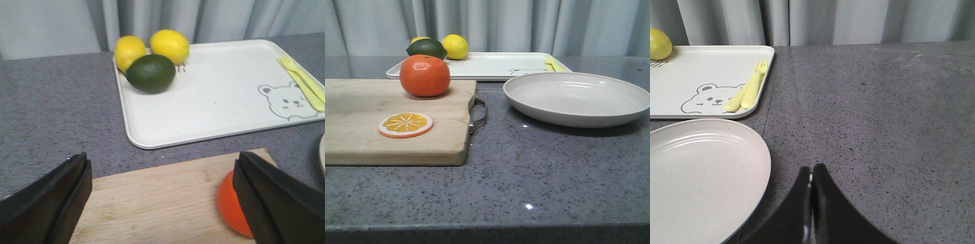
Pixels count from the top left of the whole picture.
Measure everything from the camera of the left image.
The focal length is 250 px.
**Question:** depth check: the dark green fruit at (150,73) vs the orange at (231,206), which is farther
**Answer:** The dark green fruit

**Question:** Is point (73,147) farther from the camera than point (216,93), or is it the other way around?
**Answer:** Point (216,93)

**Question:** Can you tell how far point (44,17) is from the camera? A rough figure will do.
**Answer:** 47cm

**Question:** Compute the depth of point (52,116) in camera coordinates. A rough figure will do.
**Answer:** 40cm

